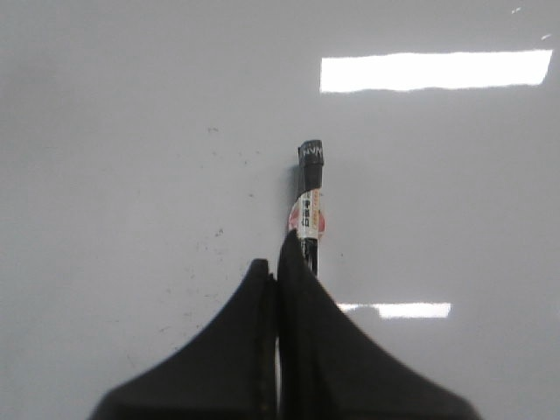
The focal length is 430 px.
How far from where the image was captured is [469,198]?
377 mm

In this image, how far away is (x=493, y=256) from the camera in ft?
1.176

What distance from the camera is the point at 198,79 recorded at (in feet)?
1.361

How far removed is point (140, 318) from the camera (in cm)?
34.2

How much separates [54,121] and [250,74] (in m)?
0.186

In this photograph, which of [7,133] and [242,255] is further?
[7,133]

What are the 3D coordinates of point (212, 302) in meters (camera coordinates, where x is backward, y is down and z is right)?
(-0.346, 0.090, -0.055)

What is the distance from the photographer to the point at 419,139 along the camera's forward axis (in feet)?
1.297

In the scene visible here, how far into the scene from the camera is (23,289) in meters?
0.348

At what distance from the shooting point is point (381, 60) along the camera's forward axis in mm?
415

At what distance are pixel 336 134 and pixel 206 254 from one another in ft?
0.523

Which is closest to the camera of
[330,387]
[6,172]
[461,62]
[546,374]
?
[330,387]

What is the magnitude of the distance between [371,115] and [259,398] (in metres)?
0.367

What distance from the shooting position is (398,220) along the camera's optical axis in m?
0.370

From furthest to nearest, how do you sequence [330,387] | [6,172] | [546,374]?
[6,172], [546,374], [330,387]

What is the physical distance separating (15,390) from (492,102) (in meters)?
0.468

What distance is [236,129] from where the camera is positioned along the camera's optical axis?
0.398 metres

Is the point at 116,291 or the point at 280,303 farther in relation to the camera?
the point at 116,291

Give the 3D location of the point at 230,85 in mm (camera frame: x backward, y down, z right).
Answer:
(-413, -101, -48)

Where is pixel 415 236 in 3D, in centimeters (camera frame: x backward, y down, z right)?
(-36.5, 3.9, 11.4)

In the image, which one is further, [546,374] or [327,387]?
[546,374]

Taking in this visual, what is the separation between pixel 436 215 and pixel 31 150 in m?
0.362

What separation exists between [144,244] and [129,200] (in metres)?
0.042
